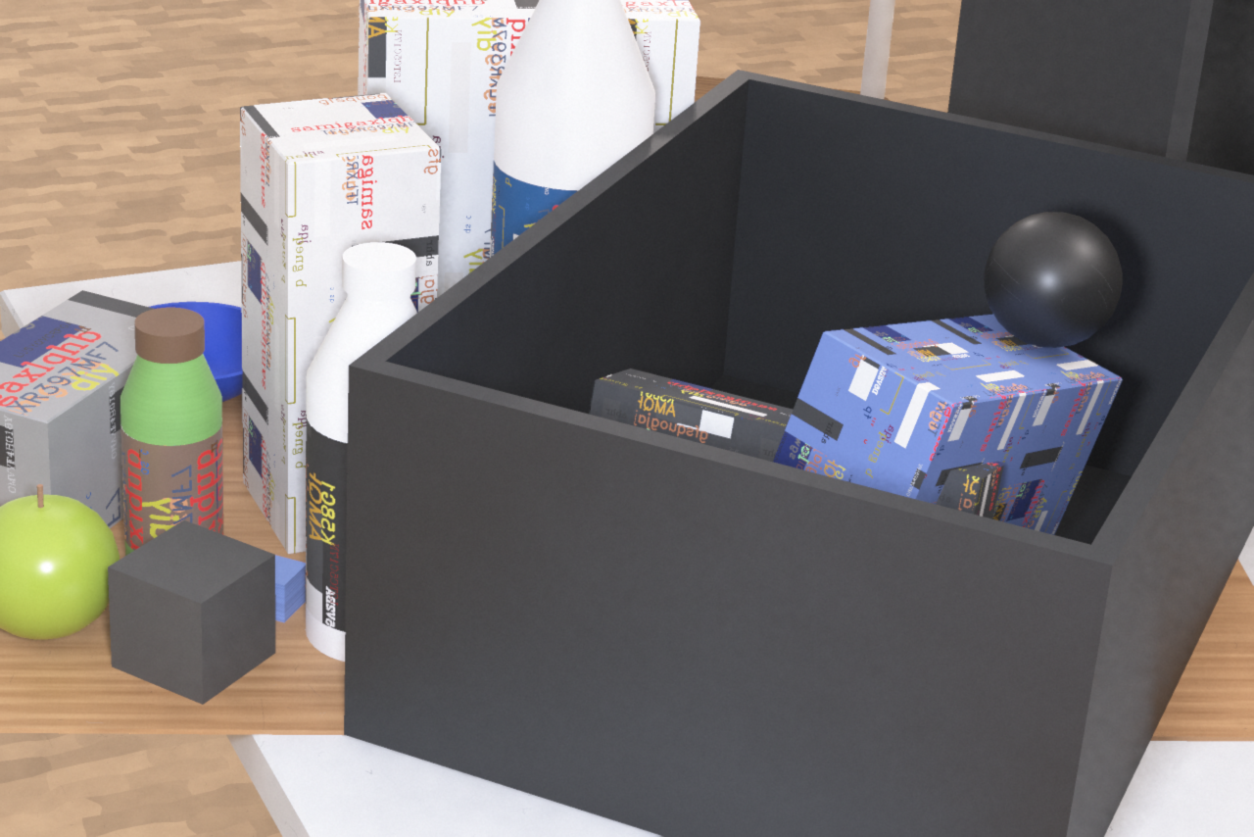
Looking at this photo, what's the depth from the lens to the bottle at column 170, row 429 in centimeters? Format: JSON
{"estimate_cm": 111.6}
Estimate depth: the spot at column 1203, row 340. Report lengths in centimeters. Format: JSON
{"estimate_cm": 125.4}
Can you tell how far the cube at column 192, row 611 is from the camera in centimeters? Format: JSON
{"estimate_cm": 105.4}
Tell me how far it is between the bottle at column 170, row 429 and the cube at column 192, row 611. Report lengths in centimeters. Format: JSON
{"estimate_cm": 9.9}
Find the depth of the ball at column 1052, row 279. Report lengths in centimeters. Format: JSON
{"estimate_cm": 113.2}
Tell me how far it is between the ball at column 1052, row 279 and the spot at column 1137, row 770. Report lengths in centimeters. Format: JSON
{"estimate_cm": 21.8}
